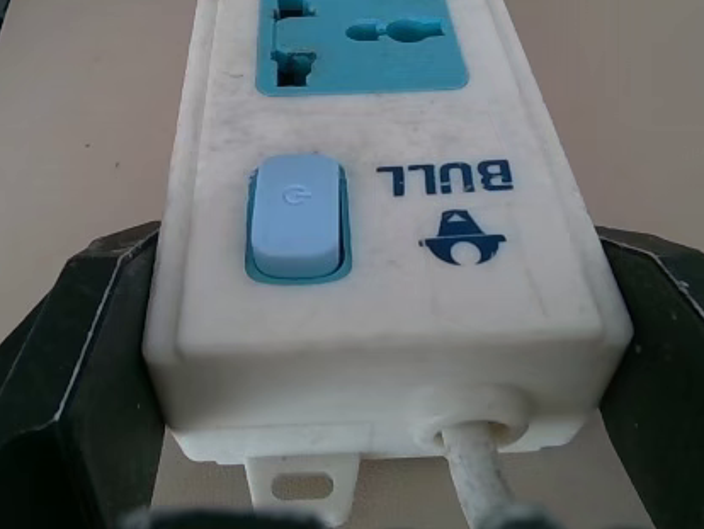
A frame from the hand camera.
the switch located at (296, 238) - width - 1.0 cm
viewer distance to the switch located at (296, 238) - 7.7 cm
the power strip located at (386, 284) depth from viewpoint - 7.7 cm
